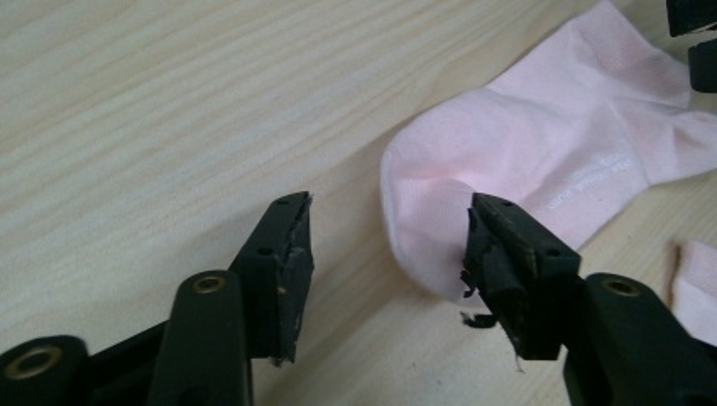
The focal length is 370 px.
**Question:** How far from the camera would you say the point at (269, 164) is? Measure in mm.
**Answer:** 132 mm

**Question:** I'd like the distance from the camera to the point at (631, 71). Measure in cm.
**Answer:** 18.4 cm

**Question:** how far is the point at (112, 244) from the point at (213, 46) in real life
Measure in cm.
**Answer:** 8.2 cm

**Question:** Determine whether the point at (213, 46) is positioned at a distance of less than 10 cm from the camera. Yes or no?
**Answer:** No

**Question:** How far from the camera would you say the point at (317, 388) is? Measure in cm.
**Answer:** 11.3 cm

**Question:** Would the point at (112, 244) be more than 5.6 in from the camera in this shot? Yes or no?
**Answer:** No

